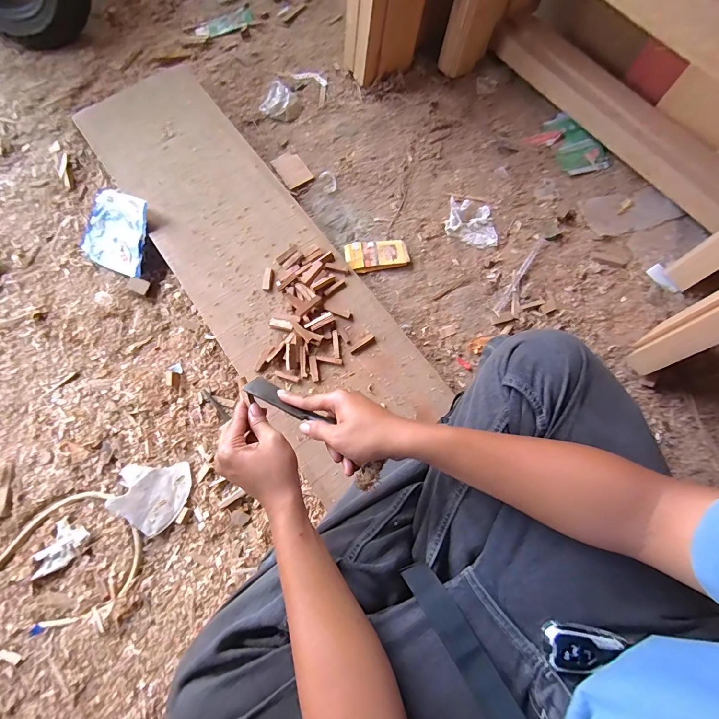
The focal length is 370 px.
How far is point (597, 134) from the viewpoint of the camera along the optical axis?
0.780 metres

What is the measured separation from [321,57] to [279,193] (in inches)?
17.47

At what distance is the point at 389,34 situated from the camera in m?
0.774

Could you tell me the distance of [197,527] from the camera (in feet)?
2.044

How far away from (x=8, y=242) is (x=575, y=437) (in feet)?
3.693

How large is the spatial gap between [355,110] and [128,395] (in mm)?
784

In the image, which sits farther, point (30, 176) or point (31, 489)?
point (30, 176)

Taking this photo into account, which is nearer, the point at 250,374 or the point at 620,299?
the point at 250,374

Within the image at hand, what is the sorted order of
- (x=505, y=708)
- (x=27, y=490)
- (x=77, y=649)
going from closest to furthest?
(x=505, y=708)
(x=77, y=649)
(x=27, y=490)

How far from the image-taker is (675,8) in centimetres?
47.6

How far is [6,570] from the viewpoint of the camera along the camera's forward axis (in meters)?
0.607

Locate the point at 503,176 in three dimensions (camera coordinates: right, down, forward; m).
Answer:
(0.306, -0.389, 0.788)

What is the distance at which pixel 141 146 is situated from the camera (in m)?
0.784

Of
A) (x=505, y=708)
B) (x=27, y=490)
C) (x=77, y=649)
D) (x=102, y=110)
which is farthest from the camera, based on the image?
(x=102, y=110)

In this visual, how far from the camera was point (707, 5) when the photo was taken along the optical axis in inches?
17.81

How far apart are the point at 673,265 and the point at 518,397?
0.588 meters

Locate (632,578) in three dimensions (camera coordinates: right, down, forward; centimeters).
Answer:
(27.8, 22.3, 37.7)

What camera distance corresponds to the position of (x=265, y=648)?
374 mm

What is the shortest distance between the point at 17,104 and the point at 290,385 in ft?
3.404

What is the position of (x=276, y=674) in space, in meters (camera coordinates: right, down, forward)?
(-0.082, 0.311, 0.366)

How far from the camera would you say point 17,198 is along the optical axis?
33.16 inches

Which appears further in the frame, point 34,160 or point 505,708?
point 34,160

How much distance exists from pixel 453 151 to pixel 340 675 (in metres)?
0.919
